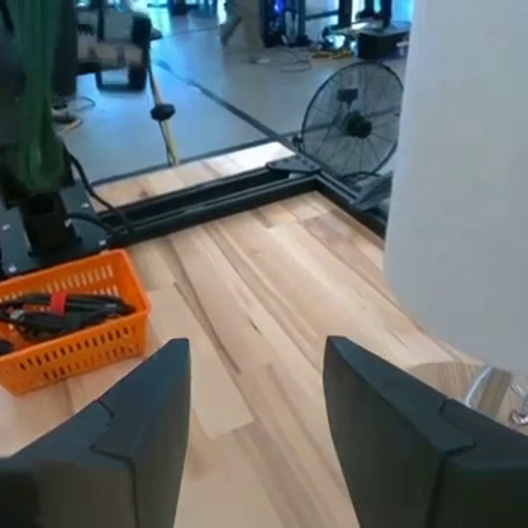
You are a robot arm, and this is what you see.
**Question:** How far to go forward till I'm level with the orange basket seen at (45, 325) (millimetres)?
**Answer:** Looks like 304 mm.

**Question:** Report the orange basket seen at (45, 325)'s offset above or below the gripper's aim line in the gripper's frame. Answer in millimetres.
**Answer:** It's 145 mm down in the gripper's frame.

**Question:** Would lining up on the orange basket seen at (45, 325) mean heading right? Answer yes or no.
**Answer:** no

